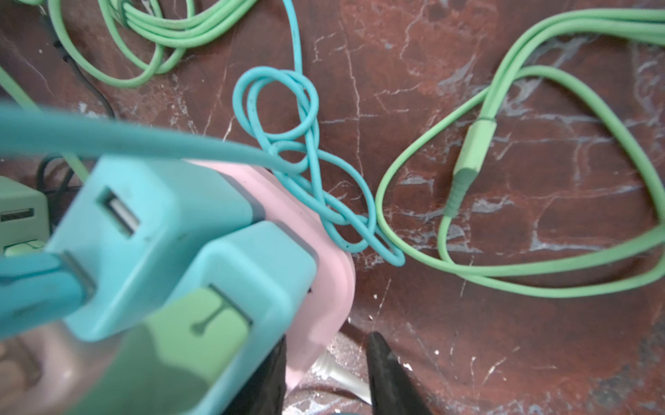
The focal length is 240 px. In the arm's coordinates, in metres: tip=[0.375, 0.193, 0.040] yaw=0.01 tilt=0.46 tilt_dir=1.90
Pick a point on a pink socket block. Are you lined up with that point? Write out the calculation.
Pink socket block: at (324, 310)
Where the gripper would land: (322, 338)
Offset right in the image: about 0.001 m
Offset up in the image: about 0.012 m
Image right, in the arm's axes = (cos(yaw), sin(yaw)) = (cos(0.01), sin(0.01)) = (1.000, 0.010)
Image up, in the arm's axes = (-sin(yaw), cos(yaw)) = (-0.010, 1.000)
Move = offset right * image right + offset up * image up = 0.001 * (1.000, 0.010) + 0.012 * (-0.010, 1.000) = (0.001, 0.012) m
Goal = tip + move = (0.375, 0.193) + (0.001, 0.012) = (0.376, 0.205) m
Distance to move = sqrt(0.001^2 + 0.012^2) = 0.012 m
Lined up (within 0.02 m)? 0.012 < 0.02, so yes
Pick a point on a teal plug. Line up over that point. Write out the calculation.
Teal plug: at (149, 208)
Where the gripper would land: (322, 338)
Offset right in the image: about -0.029 m
Offset up in the image: about 0.052 m
Image right, in the arm's axes = (cos(yaw), sin(yaw)) = (cos(0.01), sin(0.01)) = (1.000, 0.010)
Image up, in the arm's axes = (-sin(yaw), cos(yaw)) = (-0.010, 1.000)
Move = offset right * image right + offset up * image up = -0.029 * (1.000, 0.010) + 0.052 * (-0.010, 1.000) = (-0.030, 0.052) m
Goal = tip + move = (0.375, 0.193) + (-0.030, 0.052) = (0.345, 0.245) m
Distance to move = sqrt((-0.030)^2 + 0.052^2) = 0.060 m
Lined up to begin with (within 0.02 m)? 0.060 >= 0.02, so no
